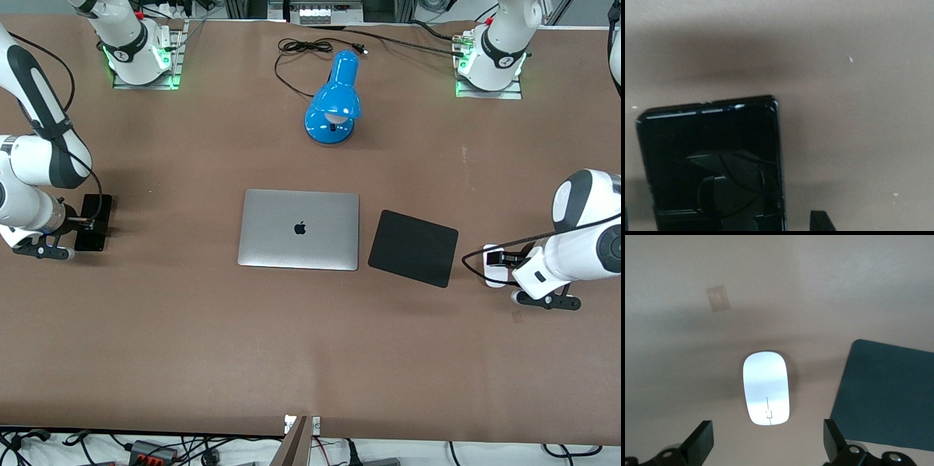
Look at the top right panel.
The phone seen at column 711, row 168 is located 28 millimeters from the end effector's fingertips.
